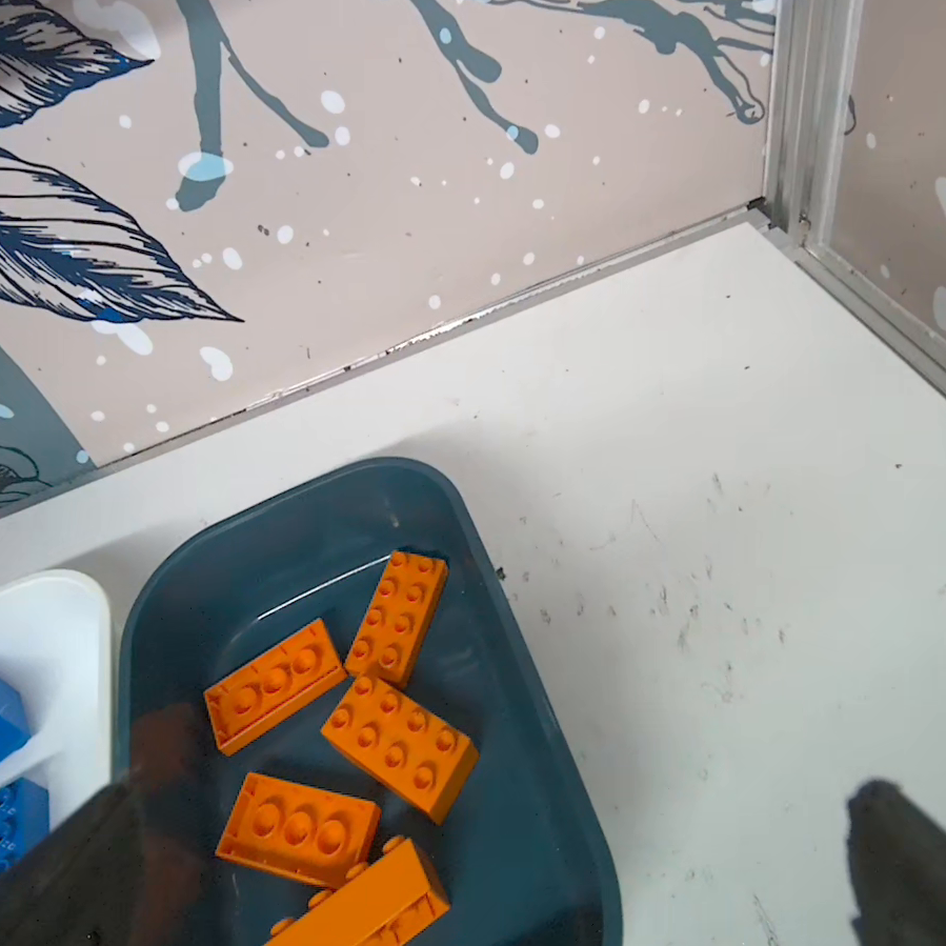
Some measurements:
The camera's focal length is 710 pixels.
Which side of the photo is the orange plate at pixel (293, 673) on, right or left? Left
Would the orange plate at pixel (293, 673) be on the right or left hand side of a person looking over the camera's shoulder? Left
